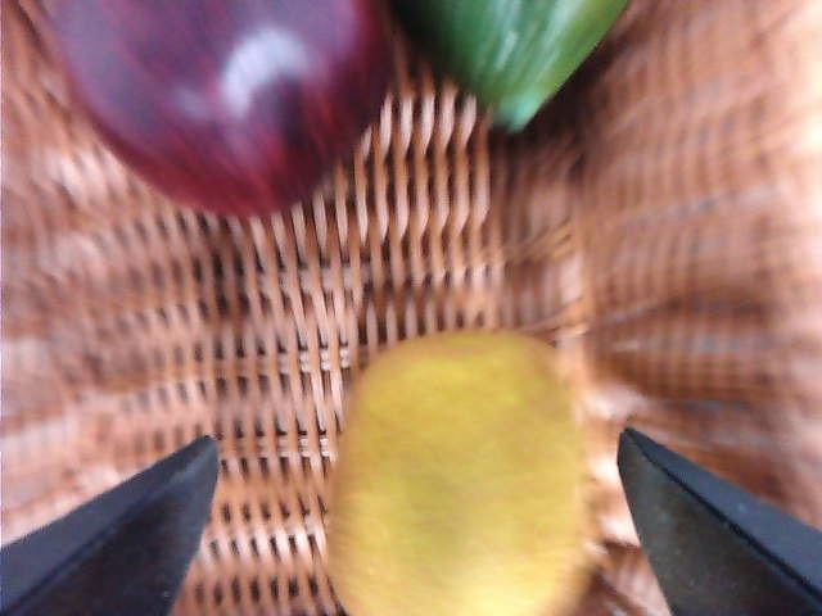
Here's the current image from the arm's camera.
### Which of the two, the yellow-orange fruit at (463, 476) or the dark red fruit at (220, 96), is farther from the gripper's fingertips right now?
dark red fruit

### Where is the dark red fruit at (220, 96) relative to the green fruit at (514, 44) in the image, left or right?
left

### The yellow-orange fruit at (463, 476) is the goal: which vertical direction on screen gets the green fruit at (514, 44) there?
down

